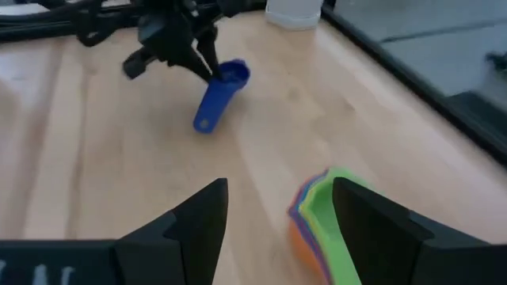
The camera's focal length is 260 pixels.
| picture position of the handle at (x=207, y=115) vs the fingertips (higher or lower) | higher |
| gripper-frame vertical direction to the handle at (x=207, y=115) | down |
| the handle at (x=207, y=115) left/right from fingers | left by 72 millimeters |
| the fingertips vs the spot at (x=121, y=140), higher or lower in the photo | lower |
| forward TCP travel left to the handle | 226 millimeters |
